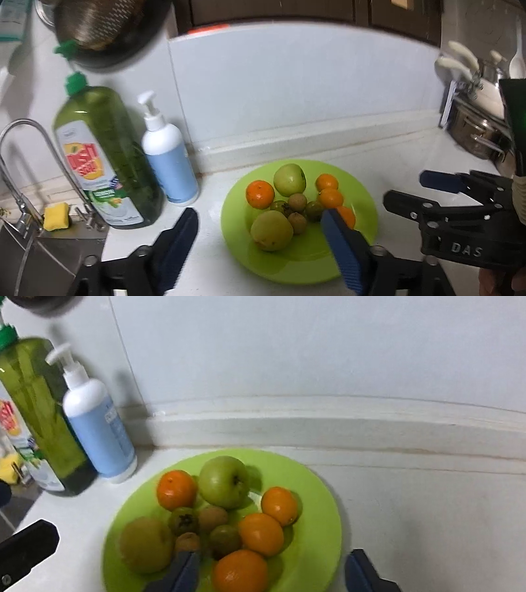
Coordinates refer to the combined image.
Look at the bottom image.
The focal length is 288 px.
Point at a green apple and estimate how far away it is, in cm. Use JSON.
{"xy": [224, 481], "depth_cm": 25.1}
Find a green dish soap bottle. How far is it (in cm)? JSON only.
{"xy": [34, 417], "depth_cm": 24.8}
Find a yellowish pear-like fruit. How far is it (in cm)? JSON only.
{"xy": [147, 545], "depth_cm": 20.8}
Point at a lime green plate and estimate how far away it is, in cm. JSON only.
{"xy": [314, 529], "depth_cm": 23.6}
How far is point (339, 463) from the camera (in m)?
0.316
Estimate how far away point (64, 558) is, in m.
0.255
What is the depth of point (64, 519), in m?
0.300
